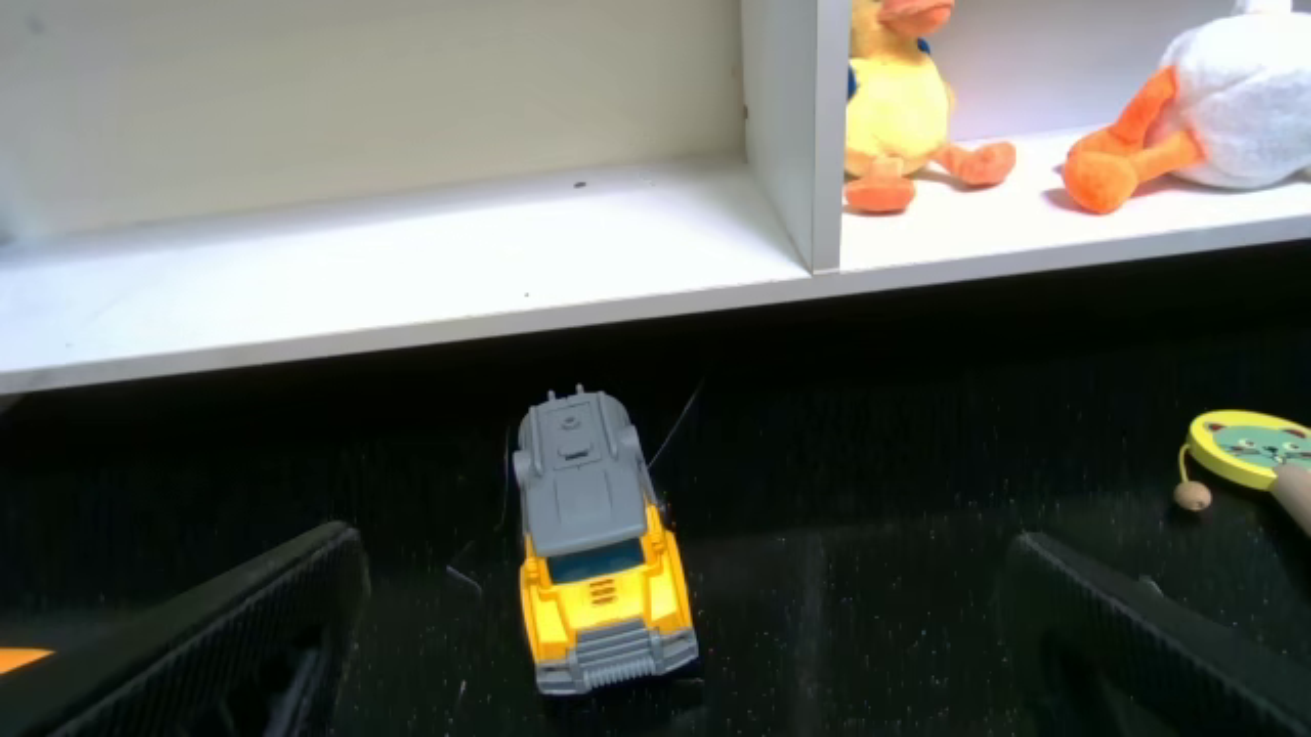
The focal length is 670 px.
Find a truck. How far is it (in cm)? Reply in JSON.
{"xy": [595, 553], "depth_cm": 22.6}
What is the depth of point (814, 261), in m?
0.287
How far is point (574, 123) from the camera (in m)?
0.436
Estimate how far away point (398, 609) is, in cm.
28.6
